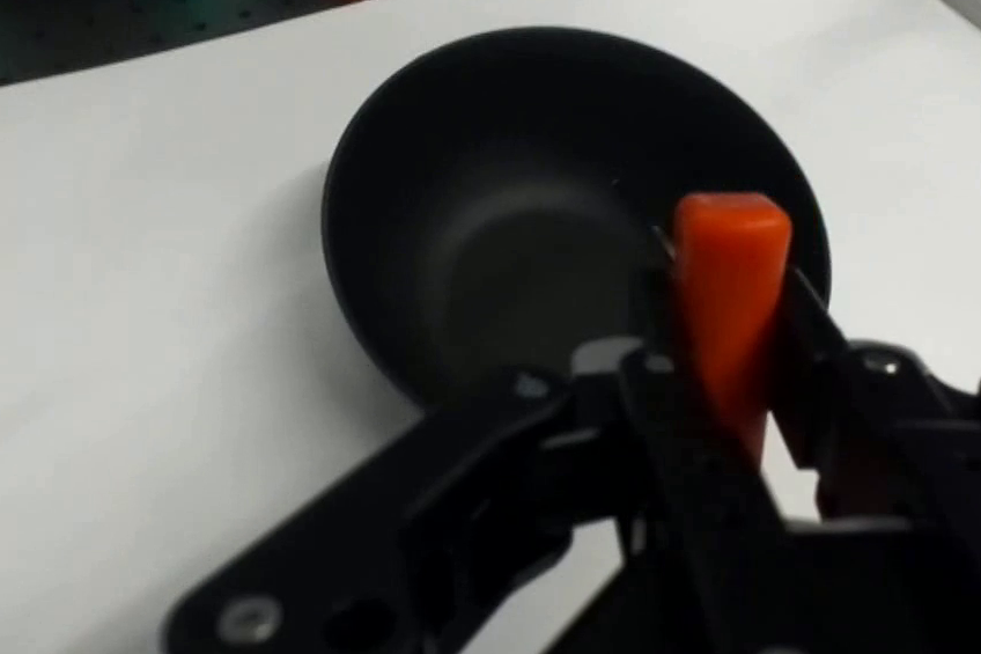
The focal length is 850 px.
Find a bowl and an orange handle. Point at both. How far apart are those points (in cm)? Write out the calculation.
Bowl: pixel (525, 288), depth ≈ 34.7 cm
Orange handle: pixel (732, 265), depth ≈ 14.4 cm
Difference across the image ≈ 4.8 cm
Depth difference = 34.7 - 14.4 = 20.3 cm
Distance = √(difference across the image² + depth difference²) = √(4.8² + 20.3²) = 20.9 cm
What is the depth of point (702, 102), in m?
0.353
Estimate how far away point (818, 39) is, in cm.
50.3
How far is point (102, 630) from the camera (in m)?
0.259
